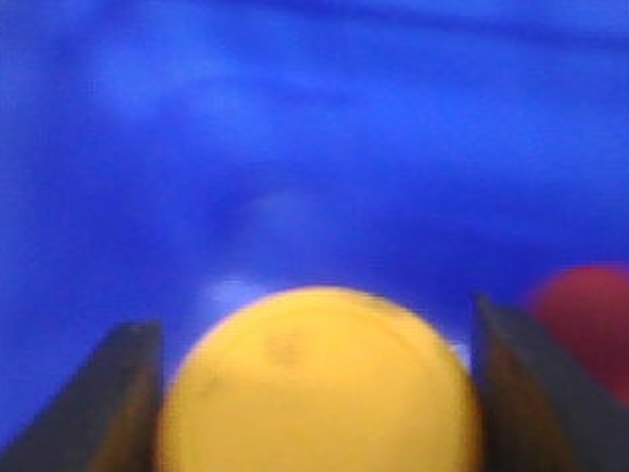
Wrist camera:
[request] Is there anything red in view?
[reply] Yes, there is something red at the right side of the view.
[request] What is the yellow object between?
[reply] The two dark gripper fingers.
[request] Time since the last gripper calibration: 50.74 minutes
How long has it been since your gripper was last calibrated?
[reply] It has been 50.74 minutes since my gripper was last calibrated.
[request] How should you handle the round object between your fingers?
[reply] Close your fingers evenly on both sides of it and lift it slowly so it doesn't slip.
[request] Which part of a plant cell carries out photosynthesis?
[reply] The chloroplast.
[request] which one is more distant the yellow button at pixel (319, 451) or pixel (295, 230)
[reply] Pixel (295, 230).
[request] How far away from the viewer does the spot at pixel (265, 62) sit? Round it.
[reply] 0.26 m.
